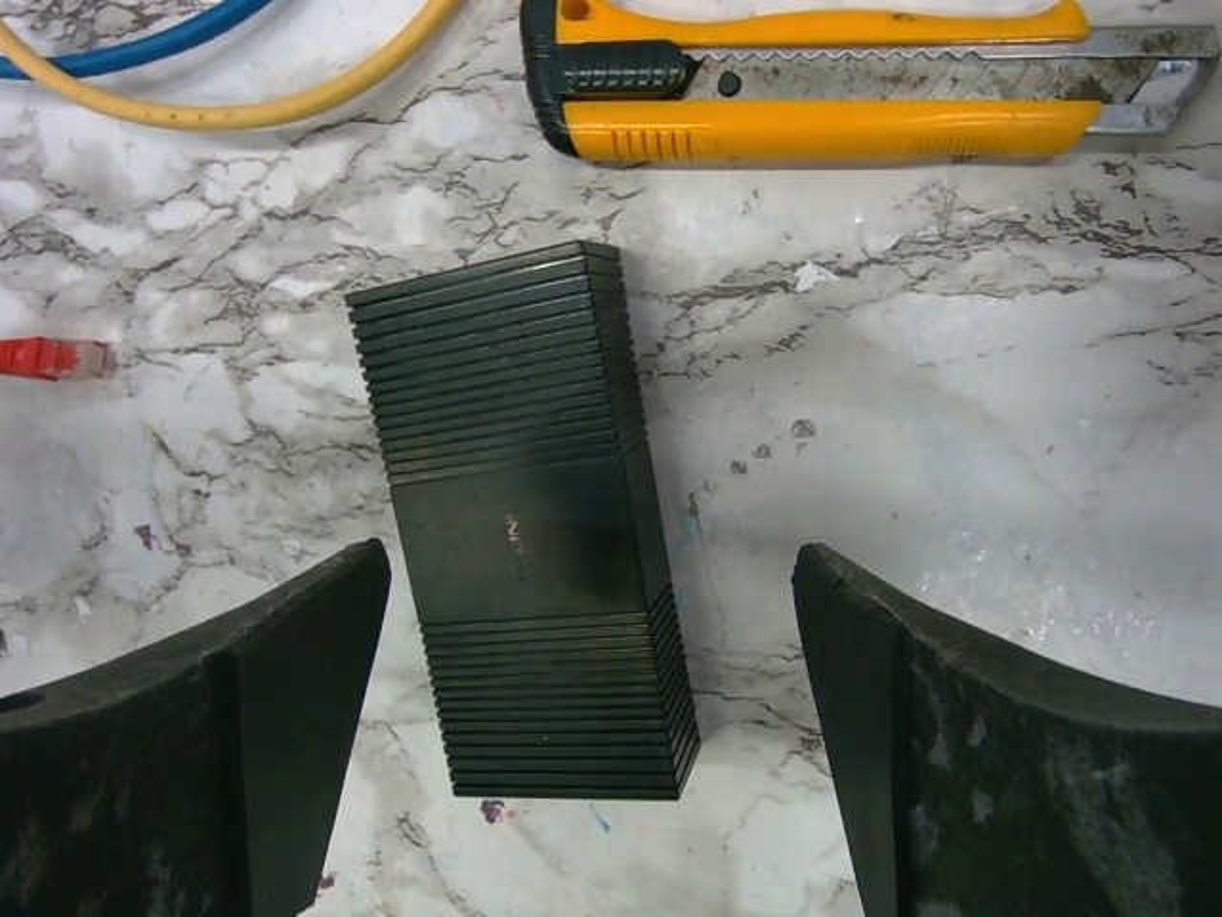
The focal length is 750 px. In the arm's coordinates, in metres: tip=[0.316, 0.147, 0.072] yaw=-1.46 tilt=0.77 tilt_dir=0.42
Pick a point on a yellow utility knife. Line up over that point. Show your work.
Yellow utility knife: at (833, 85)
Where the gripper would land: (631, 527)
Offset right in the image ≈ 0.044 m
Offset up in the image ≈ 0.099 m
Image right, in the arm's axes = (cos(yaw), sin(yaw)) = (cos(-1.46), sin(-1.46)) = (0.111, -0.994)
Image up, in the arm's axes = (-sin(yaw), cos(yaw)) = (0.994, 0.111)
Move = offset right × image right + offset up × image up = 0.044 × (0.111, -0.994) + 0.099 × (0.994, 0.111) = (0.103, -0.033) m
New position = tip + move = (0.316, 0.147) + (0.103, -0.033) = (0.419, 0.114) m
Length of the move = √(0.103² + (-0.033)²) = 0.108 m
Lined up to begin with (within 0.02 m)? 0.108 ≥ 0.02, so no
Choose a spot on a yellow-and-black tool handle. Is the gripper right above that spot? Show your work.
Yellow-and-black tool handle: at (608, 67)
Where the gripper would land: (631, 527)
Offset right in the image ≈ -0.004 m
Offset up in the image ≈ 0.106 m
Image right, in the arm's axes = (cos(yaw), sin(yaw)) = (cos(-1.46), sin(-1.46)) = (0.111, -0.994)
Image up, in the arm's axes = (-sin(yaw), cos(yaw)) = (0.994, 0.111)
Move = offset right × image right + offset up × image up = -0.004 × (0.111, -0.994) + 0.106 × (0.994, 0.111) = (0.105, 0.016) m
New position = tip + move = (0.316, 0.147) + (0.105, 0.016) = (0.421, 0.163) m
Length of the move = √(0.105² + 0.016²) = 0.106 m
Lined up (within 0.02 m)? 0.106 ≥ 0.02, so no
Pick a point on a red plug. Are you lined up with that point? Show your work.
Red plug: at (35, 358)
Where the gripper would land: (631, 527)
Offset right in the image ≈ -0.206 m
Offset up in the image ≈ 0.044 m
Image right, in the arm's axes = (cos(yaw), sin(yaw)) = (cos(-1.46), sin(-1.46)) = (0.111, -0.994)
Image up, in the arm's axes = (-sin(yaw), cos(yaw)) = (0.994, 0.111)
Move = offset right × image right + offset up × image up = -0.206 × (0.111, -0.994) + 0.044 × (0.994, 0.111) = (0.021, 0.210) m
New position = tip + move = (0.316, 0.147) + (0.021, 0.210) = (0.337, 0.357) m
Length of the move = √(0.021² + 0.210²) = 0.211 m
Lined up (within 0.02 m)? 0.211 ≥ 0.02, so no
